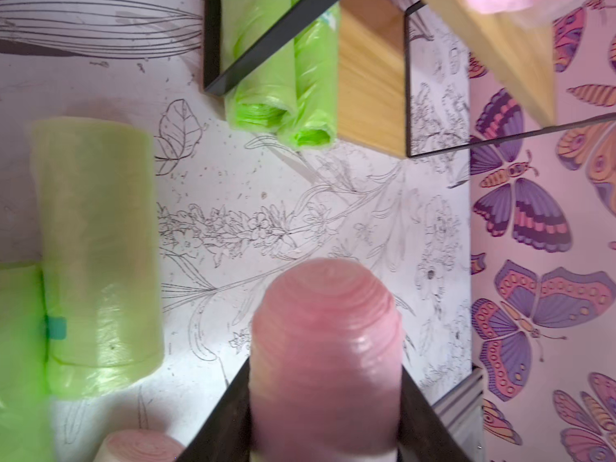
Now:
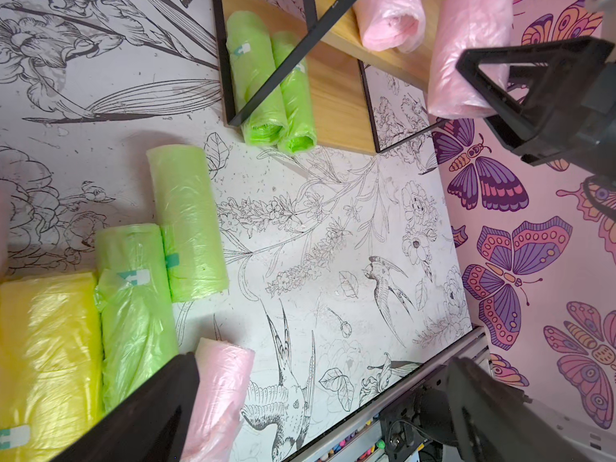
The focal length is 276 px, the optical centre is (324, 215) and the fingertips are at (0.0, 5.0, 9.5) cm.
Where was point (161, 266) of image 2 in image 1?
[30, 339]
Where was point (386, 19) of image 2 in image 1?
out of view
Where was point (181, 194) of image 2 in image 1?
[87, 211]
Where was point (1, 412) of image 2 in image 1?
out of view
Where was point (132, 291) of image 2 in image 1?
out of view
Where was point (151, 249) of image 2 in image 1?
out of view
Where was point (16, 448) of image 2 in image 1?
out of view
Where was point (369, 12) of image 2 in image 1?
out of view
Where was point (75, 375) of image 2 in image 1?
out of view
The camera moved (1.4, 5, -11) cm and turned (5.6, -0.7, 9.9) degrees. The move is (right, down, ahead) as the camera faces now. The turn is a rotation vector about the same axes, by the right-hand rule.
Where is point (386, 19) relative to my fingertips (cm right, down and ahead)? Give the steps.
Match in image 1: out of view, so can't triangulate
Depth by eye ≈ 22.2 cm
Right of the camera ≈ 5.0 cm
Down from the camera ≈ -14.8 cm
Offset = (right, down, depth) − fingertips = (5.0, -14.8, 22.2) − (0.0, 5.0, 9.5) = (5.0, -19.8, 12.7) cm
Is that point where the fingertips would close? no
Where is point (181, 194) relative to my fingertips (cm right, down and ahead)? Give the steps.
Match in image 1: (87, 211)
Lens distortion: small
With the camera's turn undone = (87, 211) rotated by (-5.6, 0.7, -9.9) degrees = (95, 278)
Disparity in x = 95 − 181 = -86 px
Pixels from centre = 95 − 324 = -229 px
Depth = (focal length × move right − pixels from centre × move ahead) / disparity = (276 × 1.4 − (-229) × (-11)) / (-86) = (386.4 − 2519) / (-86) = -2132.6 / (-86) = 24.8 cm
Right of the camera = (x − centre x) × depth / focal length = (181 − 324) × 24.8 / 276 = -12.8 cm
Down from the camera = (y − centre y) × depth / focal length = (194 − 215) × 24.8 / 276 = -1.9 cm
Offset = (right, down, depth) − fingertips = (-12.8, -1.9, 24.8) − (0.0, 5.0, 9.5) = (-12.8, -6.9, 15.3) cm
Is that point where the fingertips would close? no
